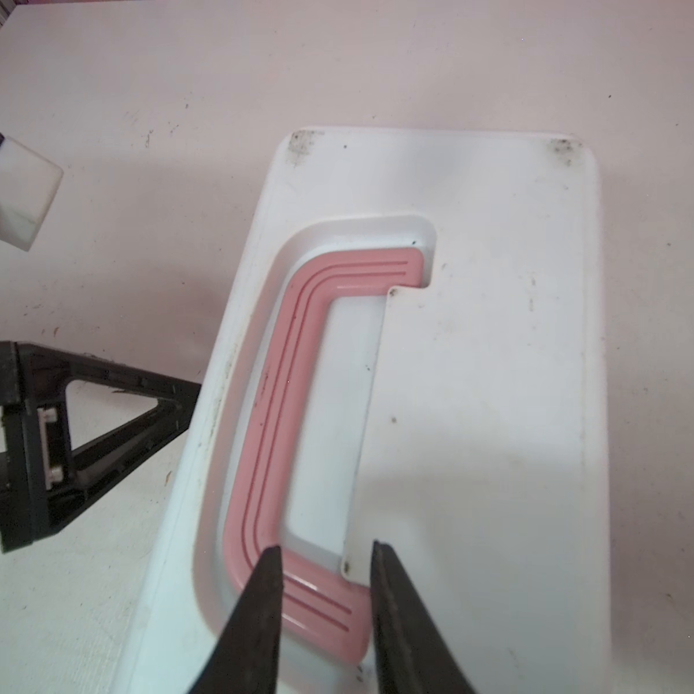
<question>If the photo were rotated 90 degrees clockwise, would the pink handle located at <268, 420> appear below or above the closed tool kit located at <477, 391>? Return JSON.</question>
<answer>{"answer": "above"}</answer>
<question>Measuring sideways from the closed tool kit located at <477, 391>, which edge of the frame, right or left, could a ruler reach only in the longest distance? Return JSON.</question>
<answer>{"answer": "left"}</answer>
